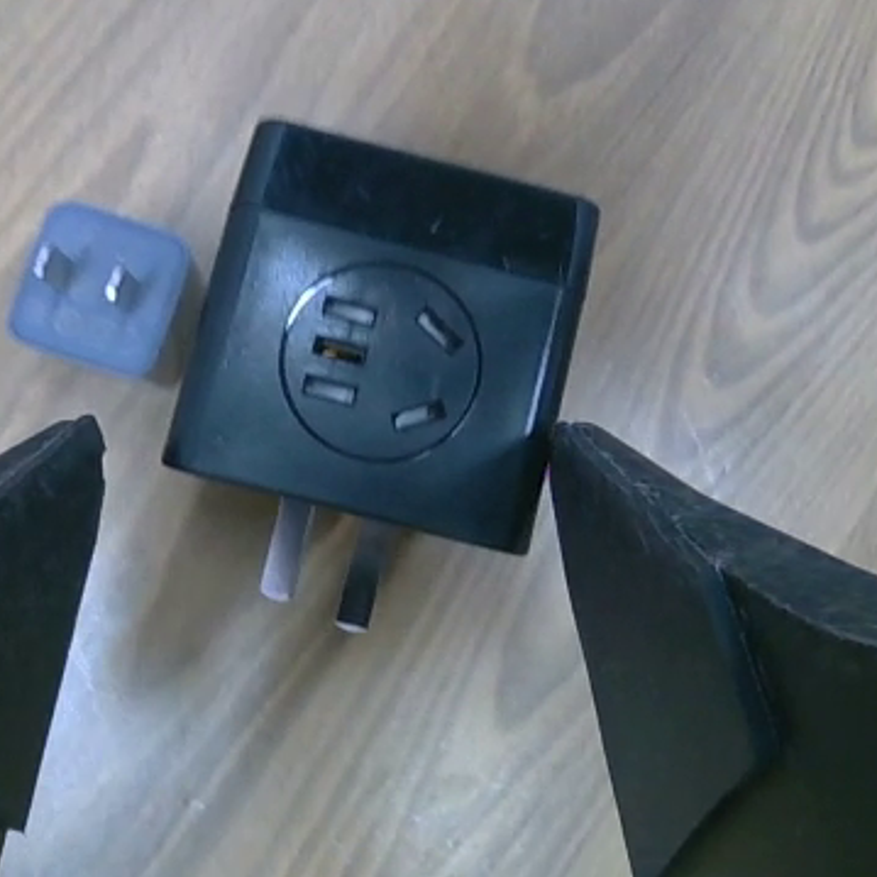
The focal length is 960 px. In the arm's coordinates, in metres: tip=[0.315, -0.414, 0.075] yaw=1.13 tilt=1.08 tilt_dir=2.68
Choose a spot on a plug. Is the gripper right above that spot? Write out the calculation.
Plug: at (374, 370)
Going straight down, the gripper lands at: (326, 437)
Gap right in the picture: about 0.007 m
Gap up in the picture: about 0.010 m
Picture right, in the arm's axes = (cos(yaw), sin(yaw)) = (cos(1.13), sin(1.13)) = (0.427, 0.904)
Picture up, in the arm's axes = (-sin(yaw), cos(yaw)) = (-0.904, 0.427)
Move = gap right * picture right + gap up * picture up = 0.007 * (0.427, 0.904) + 0.010 * (-0.904, 0.427) = (-0.006, 0.011) m
Target = tip + move = (0.315, -0.414) + (-0.006, 0.011) = (0.309, -0.403) m
Length of the move = sqrt((-0.006)^2 + 0.011^2) = 0.013 m
Lined up (within 0.02 m)? 0.013 < 0.02, so yes
